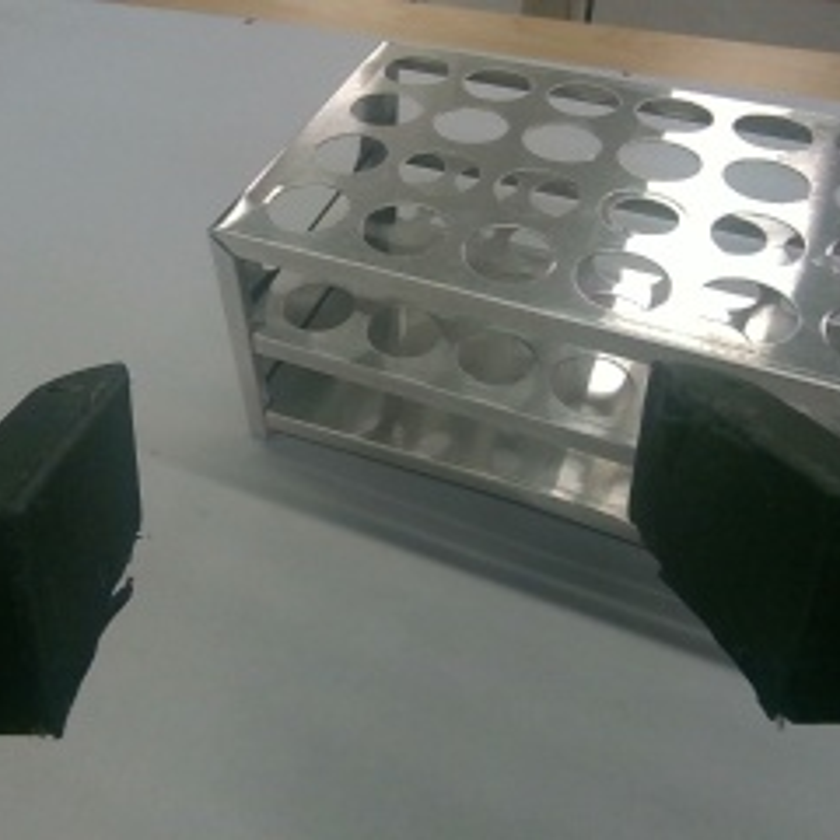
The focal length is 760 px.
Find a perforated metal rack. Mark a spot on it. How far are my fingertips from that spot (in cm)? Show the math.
Where the fingertips would meet: at (391, 464), depth ~ 11.2 cm
Perforated metal rack: at (519, 229), depth ~ 16.4 cm
Ahead = object depth - fingertip depth = 16.4 - 11.2 = 5.2 cm
Right of the fingertips ~ 3.2 cm
Down from the fingertips ~ -4.7 cm
Total distance = sqrt(ahead**2 + right**2 + down**2) = sqrt(5.2**2 + 3.2**2 + (-4.7)**2) = 7.7 cm
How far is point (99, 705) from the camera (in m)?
0.174
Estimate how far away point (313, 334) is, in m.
0.190
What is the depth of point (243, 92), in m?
0.364
